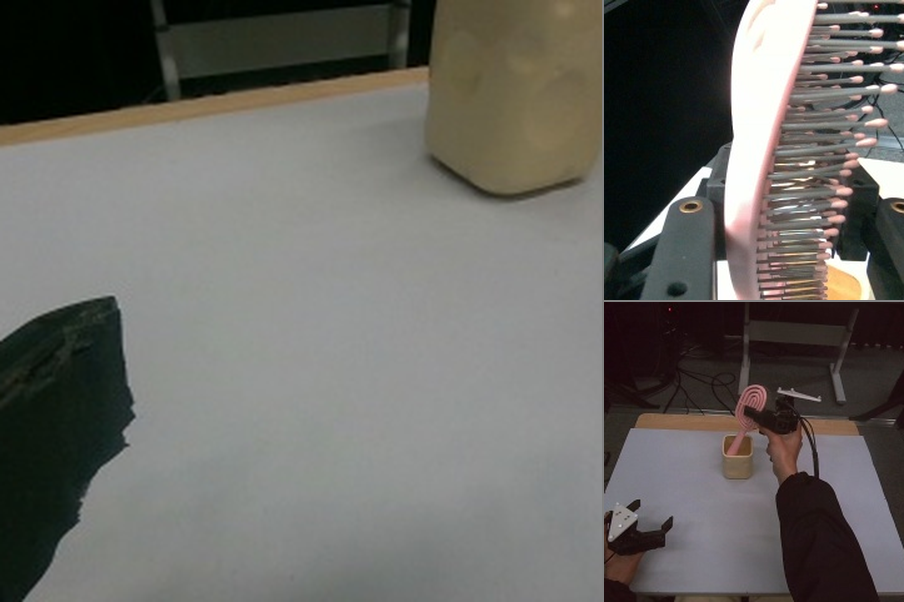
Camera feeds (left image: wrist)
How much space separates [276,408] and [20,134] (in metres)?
0.36

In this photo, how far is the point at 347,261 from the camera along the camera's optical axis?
10.01 inches

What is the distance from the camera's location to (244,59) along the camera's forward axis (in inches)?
65.16

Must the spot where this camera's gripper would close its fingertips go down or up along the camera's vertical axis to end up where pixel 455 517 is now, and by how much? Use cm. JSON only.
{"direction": "down", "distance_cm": 5.6}

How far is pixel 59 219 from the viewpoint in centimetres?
29.5

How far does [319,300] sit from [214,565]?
0.381 feet

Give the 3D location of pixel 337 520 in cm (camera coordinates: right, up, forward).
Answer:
(1.1, -6.4, 15.7)

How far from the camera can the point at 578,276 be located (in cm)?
23.9

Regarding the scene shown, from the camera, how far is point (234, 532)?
15.6cm

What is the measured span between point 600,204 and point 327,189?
152 mm

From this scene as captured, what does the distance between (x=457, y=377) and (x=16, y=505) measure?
16.0 centimetres

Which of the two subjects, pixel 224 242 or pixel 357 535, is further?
pixel 224 242

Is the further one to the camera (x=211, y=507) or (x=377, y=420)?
(x=377, y=420)

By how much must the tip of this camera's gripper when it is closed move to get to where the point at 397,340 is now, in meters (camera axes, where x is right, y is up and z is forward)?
(0.020, -0.008, 0.101)

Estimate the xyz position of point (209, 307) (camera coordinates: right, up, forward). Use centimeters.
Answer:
(-3.8, -0.3, 23.4)

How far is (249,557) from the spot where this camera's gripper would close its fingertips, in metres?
0.08

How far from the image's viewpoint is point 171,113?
457mm

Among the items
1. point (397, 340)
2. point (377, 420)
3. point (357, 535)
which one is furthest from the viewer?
point (397, 340)

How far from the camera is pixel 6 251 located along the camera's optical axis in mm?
273

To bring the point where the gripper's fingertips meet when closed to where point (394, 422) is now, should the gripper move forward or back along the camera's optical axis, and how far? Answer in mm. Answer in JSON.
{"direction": "forward", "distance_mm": 70}

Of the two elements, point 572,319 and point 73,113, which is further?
point 73,113

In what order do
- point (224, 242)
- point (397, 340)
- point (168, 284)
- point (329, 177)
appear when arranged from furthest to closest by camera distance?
point (329, 177), point (224, 242), point (168, 284), point (397, 340)

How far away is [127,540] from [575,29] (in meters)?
0.27

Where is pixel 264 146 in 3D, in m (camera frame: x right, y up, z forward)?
(-0.023, 0.101, 0.358)

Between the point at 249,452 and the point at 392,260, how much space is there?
120mm

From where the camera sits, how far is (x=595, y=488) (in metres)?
0.16

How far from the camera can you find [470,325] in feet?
0.71
